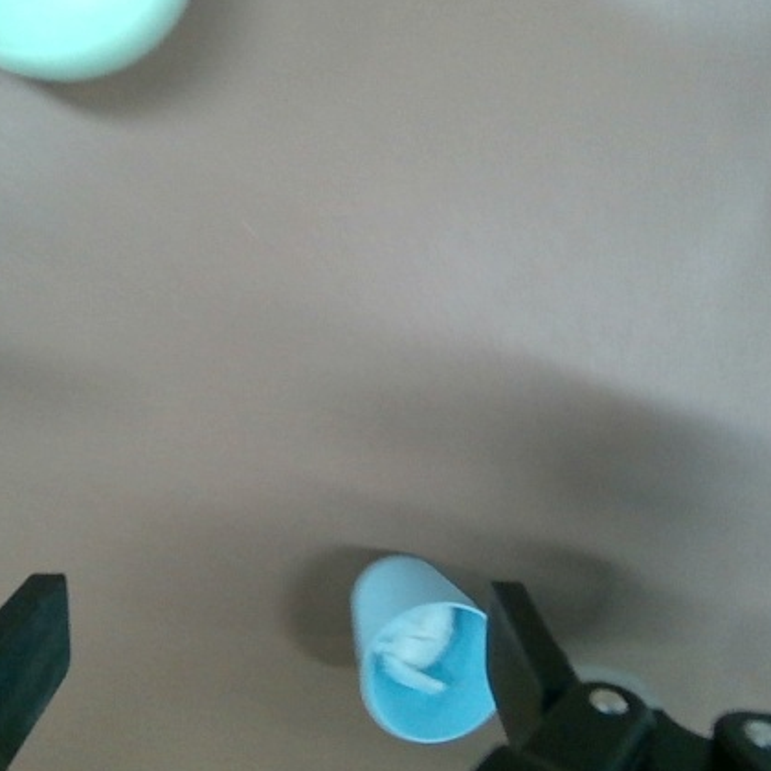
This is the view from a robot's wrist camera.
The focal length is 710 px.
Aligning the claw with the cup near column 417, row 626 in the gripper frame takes 6.0 centimeters to the right and 10.5 centimeters down.
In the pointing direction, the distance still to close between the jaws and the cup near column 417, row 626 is 20.7 centimeters.
